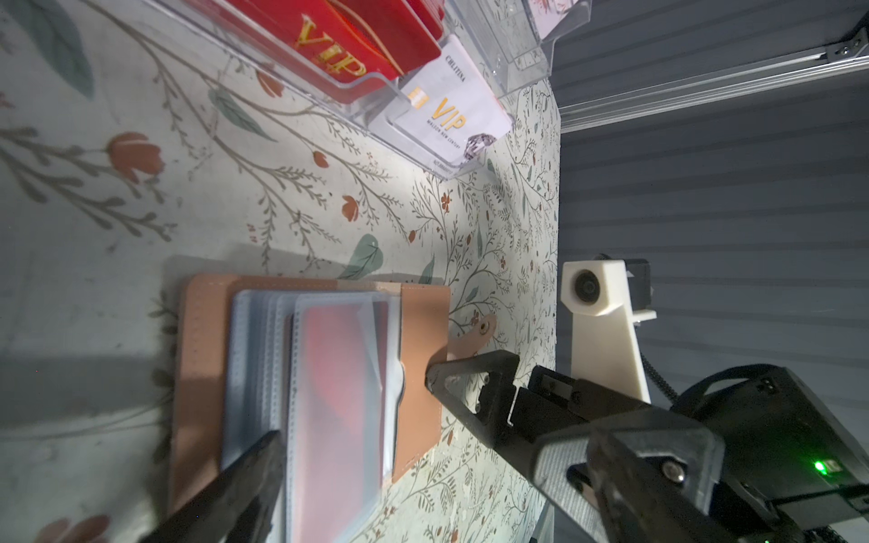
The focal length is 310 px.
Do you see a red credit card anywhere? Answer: yes
